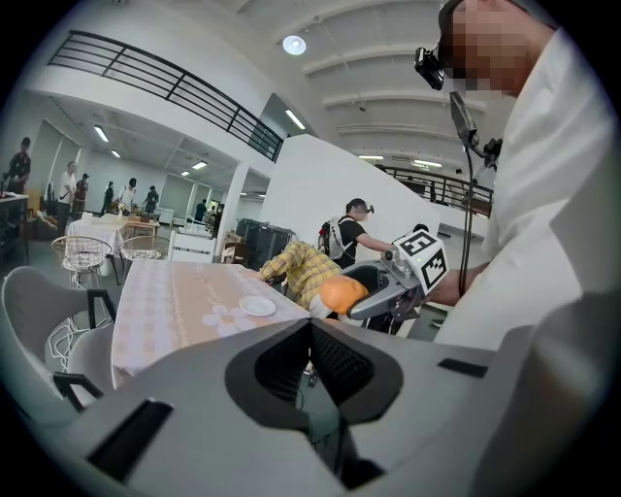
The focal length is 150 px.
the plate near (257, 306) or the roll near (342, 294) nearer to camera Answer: The roll
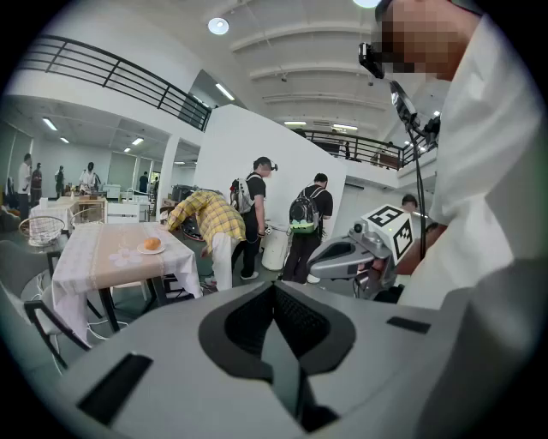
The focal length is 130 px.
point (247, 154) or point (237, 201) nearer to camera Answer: Point (237, 201)
